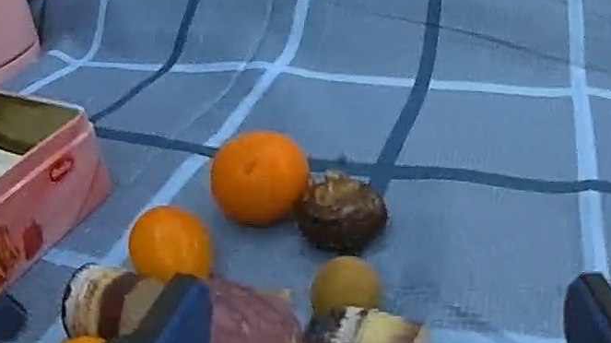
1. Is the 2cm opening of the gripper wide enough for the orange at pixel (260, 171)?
no
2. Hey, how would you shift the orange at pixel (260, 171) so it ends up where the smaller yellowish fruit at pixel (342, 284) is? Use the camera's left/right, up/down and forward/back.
right by 4.0cm / down by 3.7cm / back by 5.0cm
